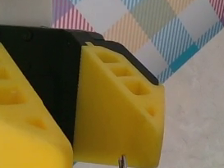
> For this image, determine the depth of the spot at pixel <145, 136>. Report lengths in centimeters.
approximately 12 cm
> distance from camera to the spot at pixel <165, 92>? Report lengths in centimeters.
approximately 70 cm
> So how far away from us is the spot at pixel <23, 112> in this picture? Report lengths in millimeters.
approximately 93 mm
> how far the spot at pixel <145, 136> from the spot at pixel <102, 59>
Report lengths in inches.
approximately 2 in
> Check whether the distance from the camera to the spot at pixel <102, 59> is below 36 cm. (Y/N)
Y
